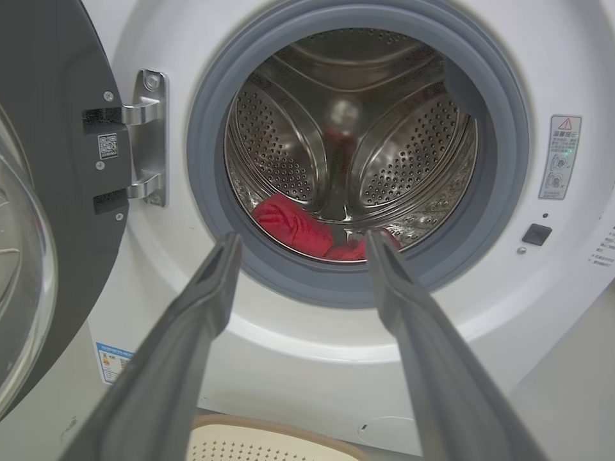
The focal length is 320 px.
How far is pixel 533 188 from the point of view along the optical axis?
1.019 feet

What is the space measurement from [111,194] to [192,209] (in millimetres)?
91

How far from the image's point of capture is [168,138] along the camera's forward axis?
32.7 centimetres

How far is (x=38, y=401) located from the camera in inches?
21.02

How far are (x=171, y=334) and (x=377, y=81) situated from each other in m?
0.658

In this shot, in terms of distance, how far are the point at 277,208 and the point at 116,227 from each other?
0.287 meters

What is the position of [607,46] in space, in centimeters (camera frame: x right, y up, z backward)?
(23.5, 14.5, -23.1)

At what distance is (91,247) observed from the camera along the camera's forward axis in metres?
0.294

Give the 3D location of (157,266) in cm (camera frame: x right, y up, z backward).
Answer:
(-18.6, -4.5, -39.5)

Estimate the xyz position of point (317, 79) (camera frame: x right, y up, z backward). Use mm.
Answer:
(19, 301, -621)

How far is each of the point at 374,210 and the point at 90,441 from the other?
0.756 metres

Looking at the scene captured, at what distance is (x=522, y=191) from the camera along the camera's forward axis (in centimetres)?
31.5

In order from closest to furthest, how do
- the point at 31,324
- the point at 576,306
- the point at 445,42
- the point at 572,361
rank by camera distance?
the point at 31,324, the point at 445,42, the point at 576,306, the point at 572,361

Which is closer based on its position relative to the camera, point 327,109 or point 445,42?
point 445,42

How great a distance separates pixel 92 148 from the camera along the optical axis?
0.256 m

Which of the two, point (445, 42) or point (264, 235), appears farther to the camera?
point (264, 235)

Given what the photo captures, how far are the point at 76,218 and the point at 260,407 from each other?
42.0cm

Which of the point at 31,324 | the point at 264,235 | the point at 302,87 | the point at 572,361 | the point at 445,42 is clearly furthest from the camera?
the point at 572,361

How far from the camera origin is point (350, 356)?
0.443m

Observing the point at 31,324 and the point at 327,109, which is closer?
the point at 31,324

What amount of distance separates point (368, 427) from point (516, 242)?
386mm

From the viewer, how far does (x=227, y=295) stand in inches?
3.64

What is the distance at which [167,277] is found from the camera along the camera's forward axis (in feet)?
1.324
